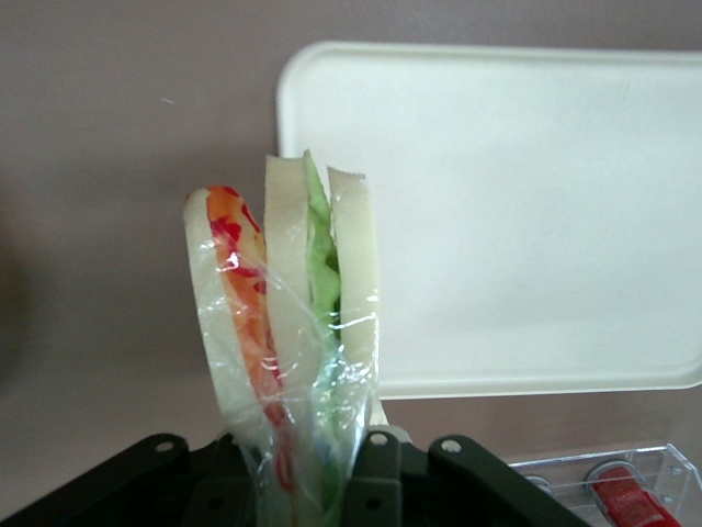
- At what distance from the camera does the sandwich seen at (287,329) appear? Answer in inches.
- Approx. 4.3 in.
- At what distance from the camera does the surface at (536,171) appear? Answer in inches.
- Approx. 11.9 in.
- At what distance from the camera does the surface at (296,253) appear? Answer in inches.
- Approx. 4.6 in.
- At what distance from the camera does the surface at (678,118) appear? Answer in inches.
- Approx. 11.7 in.
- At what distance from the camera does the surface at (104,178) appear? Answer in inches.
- Approx. 11.3 in.
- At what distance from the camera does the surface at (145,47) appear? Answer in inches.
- Approx. 10.2 in.
